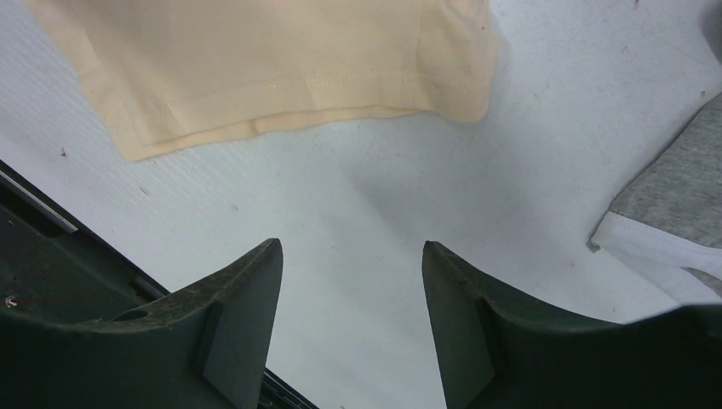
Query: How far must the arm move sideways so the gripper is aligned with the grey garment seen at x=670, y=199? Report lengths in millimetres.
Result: 159 mm right
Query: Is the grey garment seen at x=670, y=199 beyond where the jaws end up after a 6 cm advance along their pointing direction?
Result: no
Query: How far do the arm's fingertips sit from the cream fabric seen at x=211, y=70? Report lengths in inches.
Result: approximately 4.6 in
